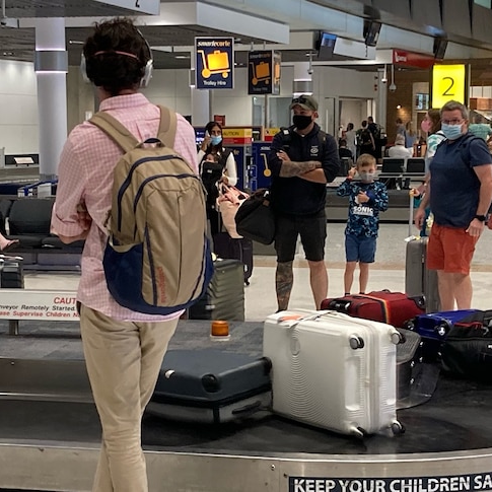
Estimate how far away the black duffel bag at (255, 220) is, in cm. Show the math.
Edges: (261, 188), (261, 244)
Physical size ≈ 36.5 cm
Size in the image = 244 − 188 = 56 px
Focal length ≈ 970 px
Distance from the camera = focal length × physical size / size in the image = 970 × 36.5 / 56 = 632.2 cm
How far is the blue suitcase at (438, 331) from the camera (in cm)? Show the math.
Edges: (472, 309), (431, 361)
Physical size ≈ 35.4 cm
Size in the image = √((472 − 431)² + (361 − 309)²) = 66 px
Distance from the camera = focal length × physical size / size in the image = 970 × 35.4 / 66 = 520.3 cm
